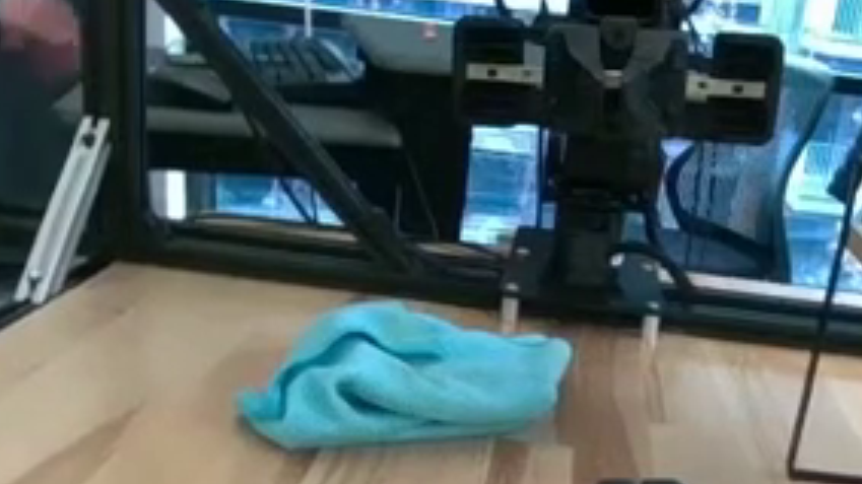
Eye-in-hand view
Query: How far does the soft blue cloth @ (391, 378) lie from the point of view of this shot in cm? Roughly is fine.
Result: 52
Query: I'm curious how long the soft blue cloth @ (391, 378) is. [cm] Roughly is fine.
Result: 17
